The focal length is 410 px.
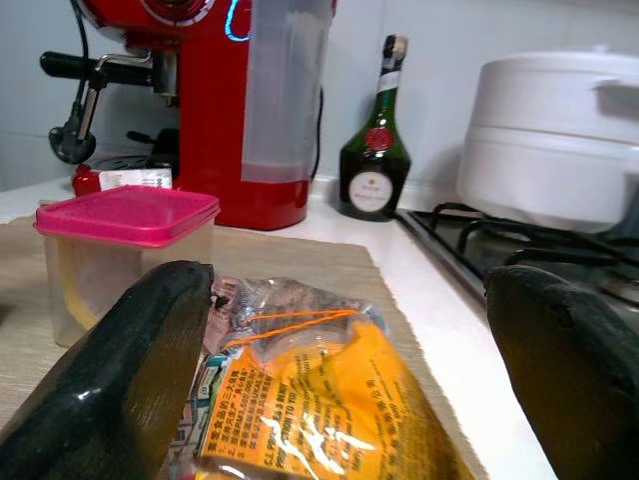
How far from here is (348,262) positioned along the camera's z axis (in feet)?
1.206

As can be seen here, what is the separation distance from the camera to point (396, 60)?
0.512m

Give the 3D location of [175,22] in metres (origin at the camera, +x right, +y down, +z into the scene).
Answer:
(-0.134, -0.198, 0.371)

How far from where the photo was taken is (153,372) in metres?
0.065

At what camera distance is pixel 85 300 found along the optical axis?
0.182m

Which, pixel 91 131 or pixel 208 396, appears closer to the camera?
pixel 208 396

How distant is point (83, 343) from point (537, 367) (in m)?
0.082

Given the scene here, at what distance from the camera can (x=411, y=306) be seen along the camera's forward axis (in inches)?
11.76

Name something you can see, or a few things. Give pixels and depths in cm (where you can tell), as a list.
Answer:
- dark green bottle (374, 150): 52.0 cm
- large white pot (560, 135): 39.0 cm
- red coffee machine (215, 110)
- crinkly yellow snack packet (320, 420): 11.5 cm

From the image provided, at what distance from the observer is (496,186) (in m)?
0.432

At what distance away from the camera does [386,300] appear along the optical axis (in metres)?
0.300

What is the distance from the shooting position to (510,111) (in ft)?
1.374

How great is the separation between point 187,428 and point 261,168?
1.063 feet

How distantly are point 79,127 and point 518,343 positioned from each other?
1.525 ft

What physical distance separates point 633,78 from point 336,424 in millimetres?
421

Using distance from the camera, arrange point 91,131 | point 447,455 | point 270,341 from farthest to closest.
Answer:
point 91,131 > point 270,341 > point 447,455

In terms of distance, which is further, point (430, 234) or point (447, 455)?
point (430, 234)

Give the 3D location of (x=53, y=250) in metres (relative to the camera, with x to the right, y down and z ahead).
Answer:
(-0.115, 0.006, 0.173)
